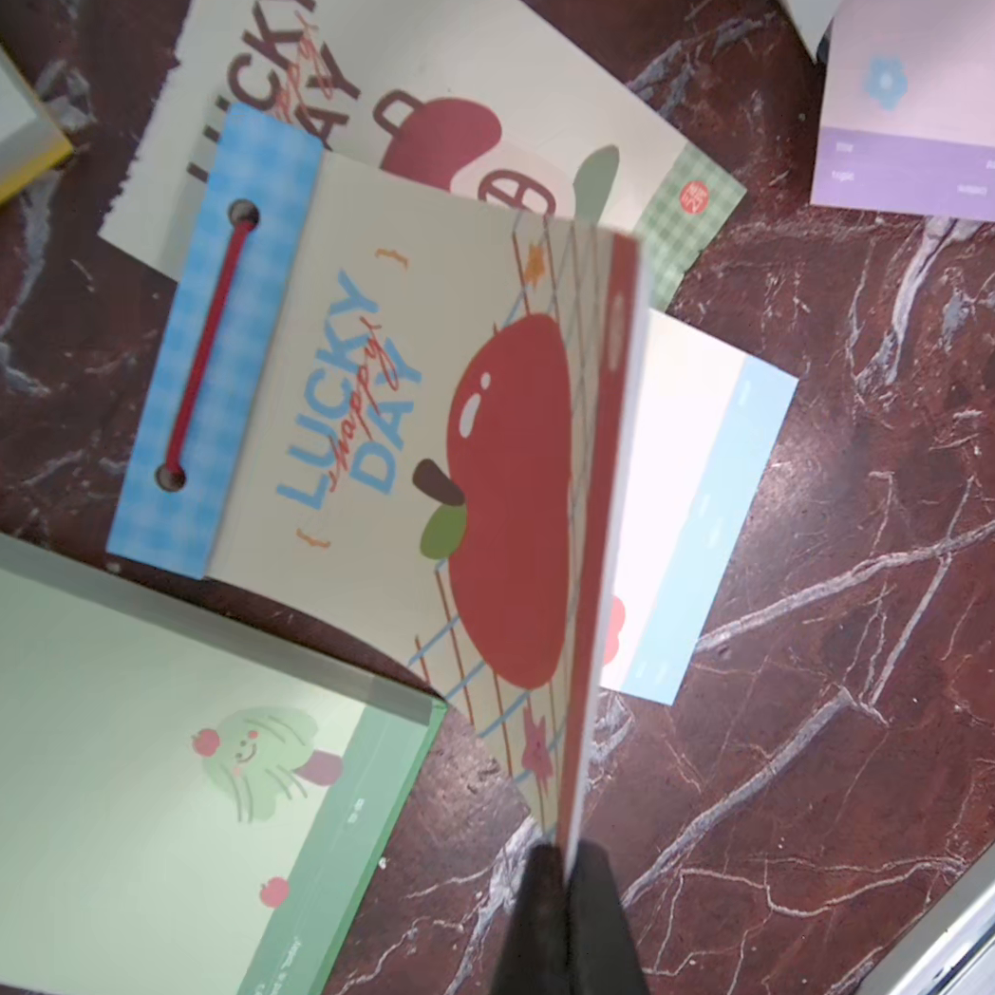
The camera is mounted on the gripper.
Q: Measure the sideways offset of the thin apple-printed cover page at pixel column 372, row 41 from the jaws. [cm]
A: left: 4.4
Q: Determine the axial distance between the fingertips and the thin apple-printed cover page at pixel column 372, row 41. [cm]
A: 11.4
